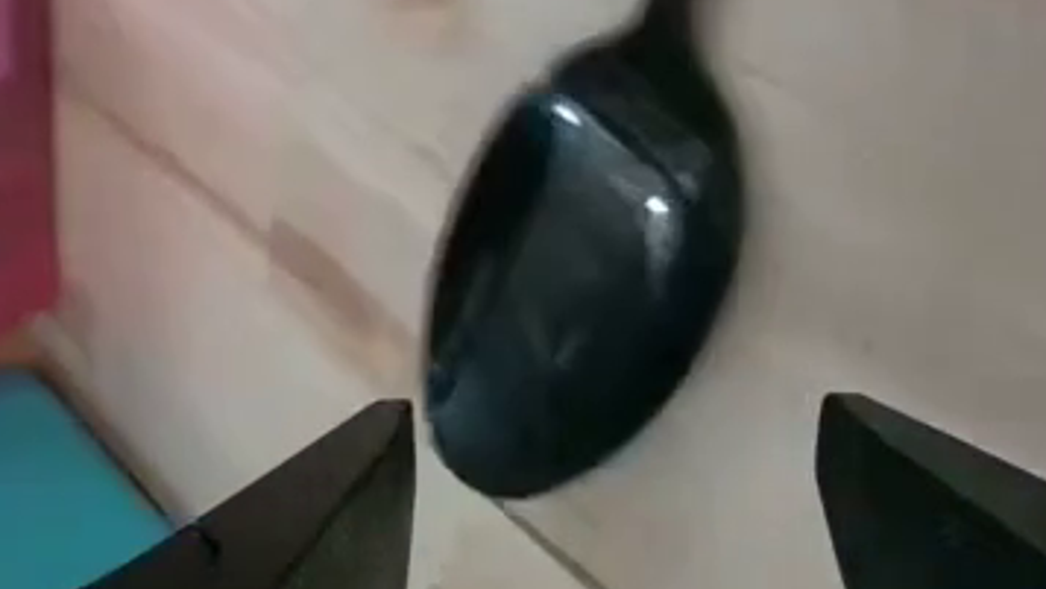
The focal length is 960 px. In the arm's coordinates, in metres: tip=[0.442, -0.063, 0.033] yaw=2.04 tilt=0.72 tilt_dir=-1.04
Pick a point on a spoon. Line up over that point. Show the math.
Spoon: pixel (581, 268)
Going straight down, the gripper lands at: (800, 338)
Error right in the image: about -0.024 m
Error up in the image: about 0.010 m
Image right, in the arm's axes = (cos(yaw), sin(yaw)) = (cos(2.04), sin(2.04)) = (-0.452, 0.892)
Image up, in the arm's axes = (-sin(yaw), cos(yaw)) = (-0.892, -0.452)
Move = error right * image right + error up * image up = -0.024 * (-0.452, 0.892) + 0.010 * (-0.892, -0.452) = (0.002, -0.026) m
Target = tip + move = (0.442, -0.063) + (0.002, -0.026) = (0.444, -0.089) m
Distance to move = sqrt(0.002^2 + (-0.026)^2) = 0.026 m
Lined up before the move (within 0.02 m)? 0.026 >= 0.02, so no
